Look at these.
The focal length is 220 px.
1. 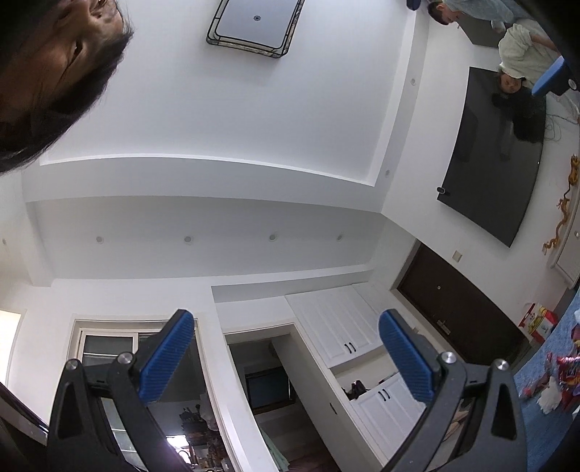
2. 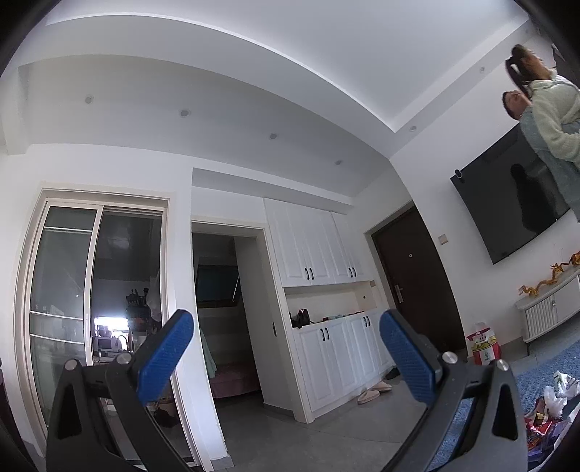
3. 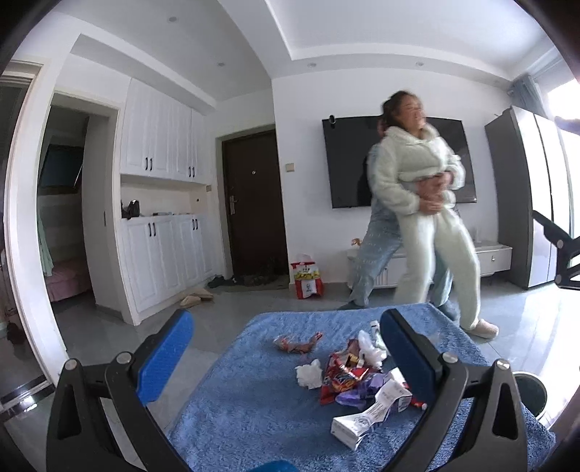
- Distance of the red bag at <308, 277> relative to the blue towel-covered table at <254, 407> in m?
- 1.48 m
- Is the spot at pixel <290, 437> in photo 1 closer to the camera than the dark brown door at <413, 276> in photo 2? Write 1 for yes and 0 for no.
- 0
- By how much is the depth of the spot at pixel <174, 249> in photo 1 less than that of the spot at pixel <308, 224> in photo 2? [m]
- 0.68 m
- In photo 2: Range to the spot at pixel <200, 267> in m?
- 3.19 m
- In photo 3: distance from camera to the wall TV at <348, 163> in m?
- 1.66 m
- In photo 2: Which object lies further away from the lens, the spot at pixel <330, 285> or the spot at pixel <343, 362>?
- the spot at pixel <330, 285>
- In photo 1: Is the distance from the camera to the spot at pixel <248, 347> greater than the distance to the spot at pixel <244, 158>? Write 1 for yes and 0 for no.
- 1
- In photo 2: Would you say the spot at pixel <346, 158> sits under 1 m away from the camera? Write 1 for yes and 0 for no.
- 0
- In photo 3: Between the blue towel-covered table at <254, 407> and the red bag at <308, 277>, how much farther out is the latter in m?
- 1.47 m
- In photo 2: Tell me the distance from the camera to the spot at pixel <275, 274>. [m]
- 1.79 m
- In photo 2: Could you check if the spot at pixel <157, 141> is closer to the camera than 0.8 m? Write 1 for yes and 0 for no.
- 0
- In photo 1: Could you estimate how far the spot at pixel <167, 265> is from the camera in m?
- 1.67 m
